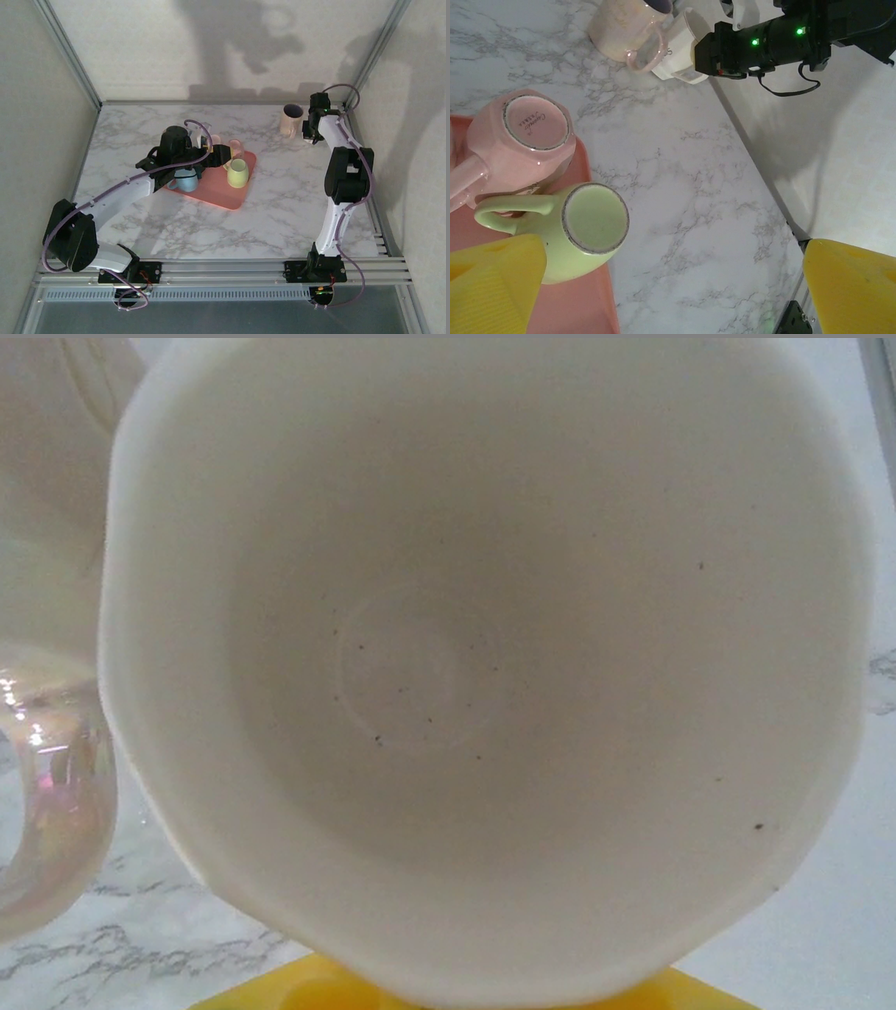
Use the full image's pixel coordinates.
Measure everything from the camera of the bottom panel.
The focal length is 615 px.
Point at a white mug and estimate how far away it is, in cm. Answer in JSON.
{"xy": [477, 650], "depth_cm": 14.7}
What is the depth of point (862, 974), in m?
0.195
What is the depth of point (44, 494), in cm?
16.2
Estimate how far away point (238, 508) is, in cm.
7.4
